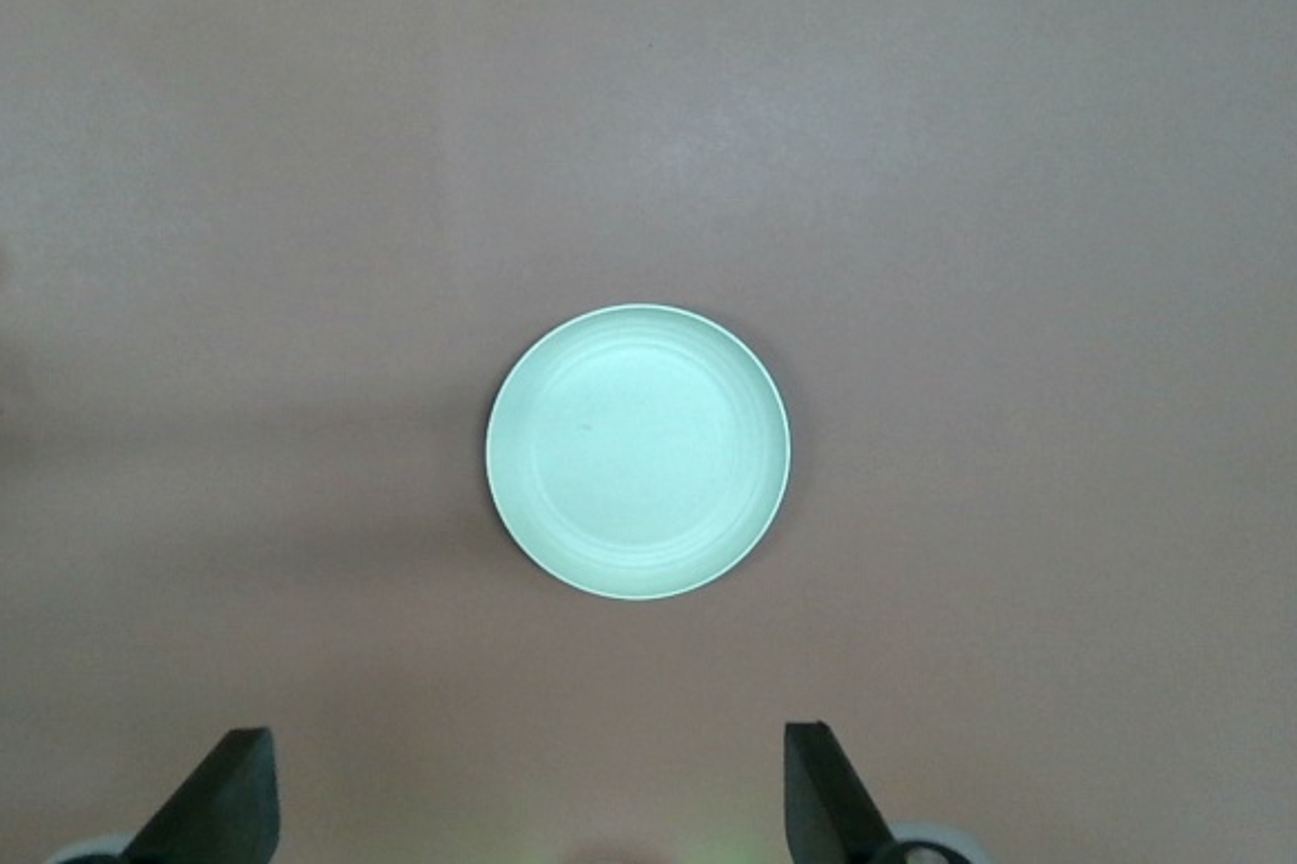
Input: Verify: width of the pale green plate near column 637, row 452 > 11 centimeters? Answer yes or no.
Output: yes
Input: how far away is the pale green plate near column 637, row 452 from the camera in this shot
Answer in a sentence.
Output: The estimated depth of the pale green plate near column 637, row 452 from the camera is 66.0 centimeters.
